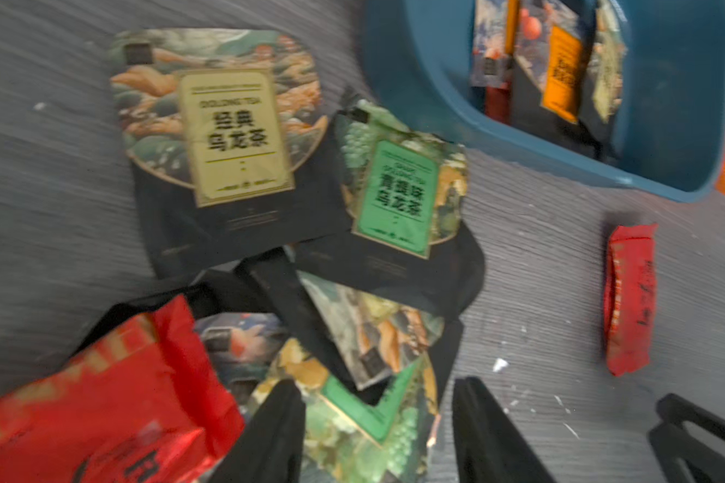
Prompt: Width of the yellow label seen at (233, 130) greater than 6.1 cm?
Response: nope

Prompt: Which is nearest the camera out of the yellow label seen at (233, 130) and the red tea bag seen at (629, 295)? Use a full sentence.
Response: Between the yellow label seen at (233, 130) and the red tea bag seen at (629, 295), the one closer to the camera is the yellow label.

